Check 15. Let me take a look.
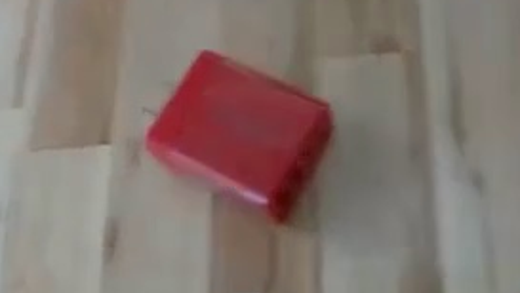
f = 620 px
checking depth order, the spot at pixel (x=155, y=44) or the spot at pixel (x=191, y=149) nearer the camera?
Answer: The spot at pixel (x=191, y=149).
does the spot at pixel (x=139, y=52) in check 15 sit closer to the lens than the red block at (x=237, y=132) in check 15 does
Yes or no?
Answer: No.
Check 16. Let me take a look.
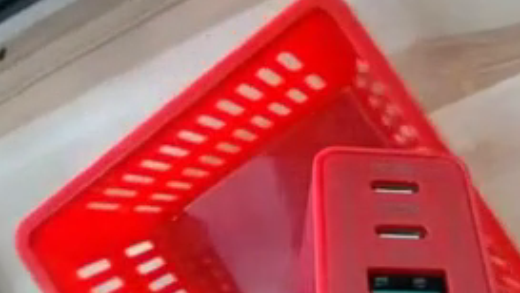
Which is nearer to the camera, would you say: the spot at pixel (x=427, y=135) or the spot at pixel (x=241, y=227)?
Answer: The spot at pixel (x=427, y=135).
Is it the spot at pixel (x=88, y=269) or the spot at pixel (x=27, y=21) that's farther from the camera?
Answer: The spot at pixel (x=27, y=21).
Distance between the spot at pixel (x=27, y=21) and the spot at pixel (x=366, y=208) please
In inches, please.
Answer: 7.4 inches.
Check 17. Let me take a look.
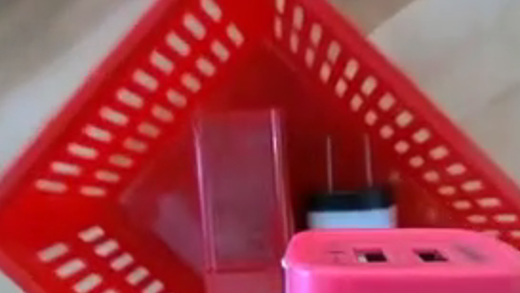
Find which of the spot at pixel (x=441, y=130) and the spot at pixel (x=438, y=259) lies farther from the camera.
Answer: The spot at pixel (x=441, y=130).
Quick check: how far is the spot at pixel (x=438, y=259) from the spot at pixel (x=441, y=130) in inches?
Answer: 3.6 inches.
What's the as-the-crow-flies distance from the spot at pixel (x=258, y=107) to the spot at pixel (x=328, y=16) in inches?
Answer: 2.6 inches.
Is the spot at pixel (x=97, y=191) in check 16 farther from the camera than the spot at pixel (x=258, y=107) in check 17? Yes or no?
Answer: No.
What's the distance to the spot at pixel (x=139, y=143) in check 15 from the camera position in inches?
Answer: 10.5 inches.
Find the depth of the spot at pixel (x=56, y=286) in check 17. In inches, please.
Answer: 7.2 inches.
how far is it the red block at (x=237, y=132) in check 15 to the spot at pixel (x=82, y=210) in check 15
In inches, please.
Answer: 3.1 inches.
